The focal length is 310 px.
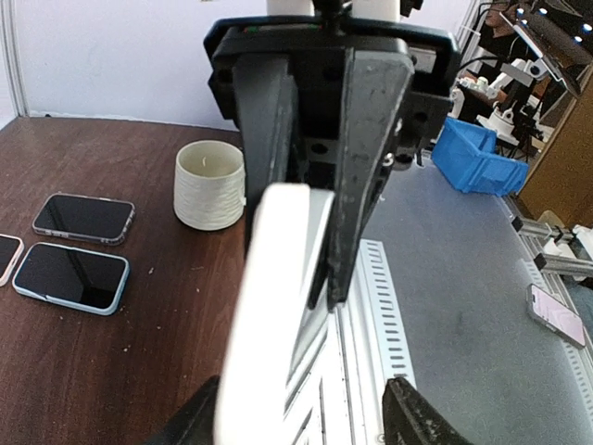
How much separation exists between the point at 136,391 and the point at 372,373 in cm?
24.5

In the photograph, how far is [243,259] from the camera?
387mm

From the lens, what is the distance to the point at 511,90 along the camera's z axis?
942mm

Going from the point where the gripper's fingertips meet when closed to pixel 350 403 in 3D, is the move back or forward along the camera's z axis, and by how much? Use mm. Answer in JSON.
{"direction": "forward", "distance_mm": 190}

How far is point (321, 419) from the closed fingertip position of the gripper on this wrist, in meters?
0.213

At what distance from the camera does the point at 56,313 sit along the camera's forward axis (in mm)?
264

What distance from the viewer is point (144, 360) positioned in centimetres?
26.6

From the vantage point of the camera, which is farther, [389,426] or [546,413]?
[546,413]

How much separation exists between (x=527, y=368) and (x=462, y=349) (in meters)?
0.128

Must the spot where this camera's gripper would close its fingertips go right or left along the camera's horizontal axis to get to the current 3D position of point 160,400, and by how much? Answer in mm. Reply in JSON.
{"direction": "left", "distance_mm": 137}

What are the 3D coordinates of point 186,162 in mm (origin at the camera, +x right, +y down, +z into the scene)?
(-157, -92, 388)

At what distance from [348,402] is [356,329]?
89 millimetres

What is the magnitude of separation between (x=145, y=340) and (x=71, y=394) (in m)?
0.100

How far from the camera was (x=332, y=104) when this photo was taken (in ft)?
0.397

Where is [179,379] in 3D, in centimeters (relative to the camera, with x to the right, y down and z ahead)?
(-12.2, 14.3, 26.3)

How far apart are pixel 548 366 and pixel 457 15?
67.0 centimetres

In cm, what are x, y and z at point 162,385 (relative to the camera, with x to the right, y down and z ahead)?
(-13.7, 14.7, 25.4)

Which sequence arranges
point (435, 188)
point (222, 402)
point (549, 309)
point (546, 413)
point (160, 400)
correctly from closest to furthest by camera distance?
point (222, 402), point (160, 400), point (546, 413), point (549, 309), point (435, 188)

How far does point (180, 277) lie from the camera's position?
0.345m

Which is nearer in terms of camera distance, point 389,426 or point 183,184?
point 389,426

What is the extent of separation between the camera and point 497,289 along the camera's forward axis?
1.474 feet

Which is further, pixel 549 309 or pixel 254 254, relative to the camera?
pixel 549 309

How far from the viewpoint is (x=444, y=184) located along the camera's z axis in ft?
2.144

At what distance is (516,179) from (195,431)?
0.829 meters

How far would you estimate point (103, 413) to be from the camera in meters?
0.215

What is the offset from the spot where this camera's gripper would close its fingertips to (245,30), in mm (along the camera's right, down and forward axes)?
(-24, -130, 8)

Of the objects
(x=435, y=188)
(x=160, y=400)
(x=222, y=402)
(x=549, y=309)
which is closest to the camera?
(x=222, y=402)
